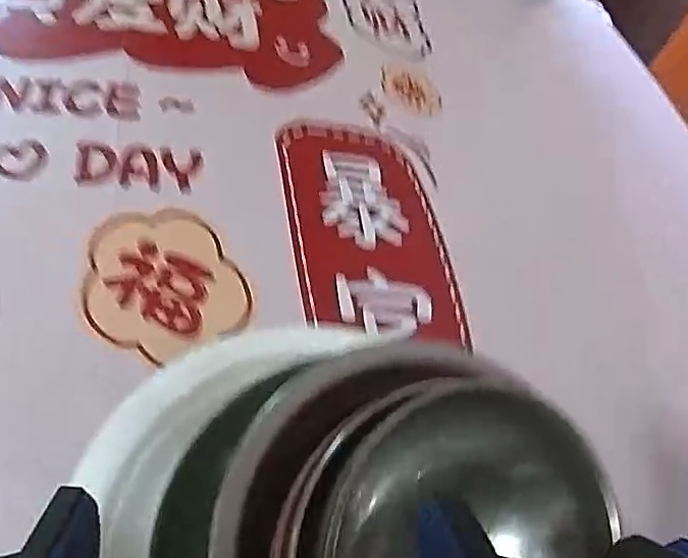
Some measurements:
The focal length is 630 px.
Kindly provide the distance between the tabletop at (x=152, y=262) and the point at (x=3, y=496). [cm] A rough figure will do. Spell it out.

thirteen centimetres

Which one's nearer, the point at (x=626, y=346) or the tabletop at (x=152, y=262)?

the tabletop at (x=152, y=262)

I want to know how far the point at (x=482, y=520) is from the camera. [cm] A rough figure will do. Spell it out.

seventeen centimetres

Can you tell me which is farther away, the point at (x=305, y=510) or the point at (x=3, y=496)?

the point at (x=3, y=496)

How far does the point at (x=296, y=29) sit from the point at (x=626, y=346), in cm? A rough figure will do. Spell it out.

thirty-four centimetres

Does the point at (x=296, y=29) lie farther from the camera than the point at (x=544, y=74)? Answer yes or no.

no

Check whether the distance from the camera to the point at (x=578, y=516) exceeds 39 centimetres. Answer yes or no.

no

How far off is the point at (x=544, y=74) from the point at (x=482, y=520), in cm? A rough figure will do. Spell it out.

fifty-two centimetres

